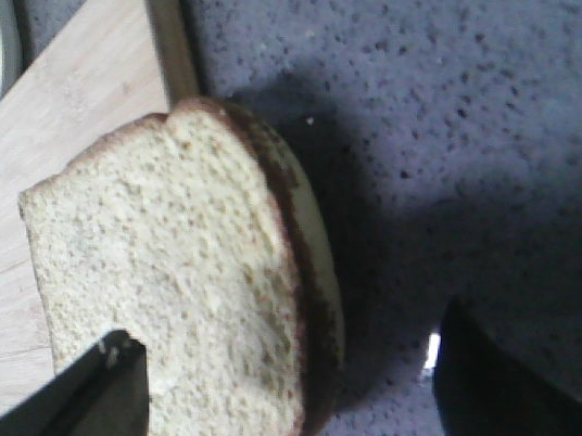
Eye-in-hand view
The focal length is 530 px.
So how far away from us is the point at [468, 107] in this picture?
13.4 cm.
Estimate the distance from the camera to the point at [376, 247].
15.0 cm.
I want to know how far the point at [460, 263] is from the camera.
13.5 cm.
I'm checking: the point at [467, 54] further than 8 cm from the camera? Reply YES or NO.
YES.
So which is further, the point at [369, 109] or the point at [53, 91]?
The point at [53, 91].
What's the camera's distance to the point at [469, 81]?
13.3 cm.
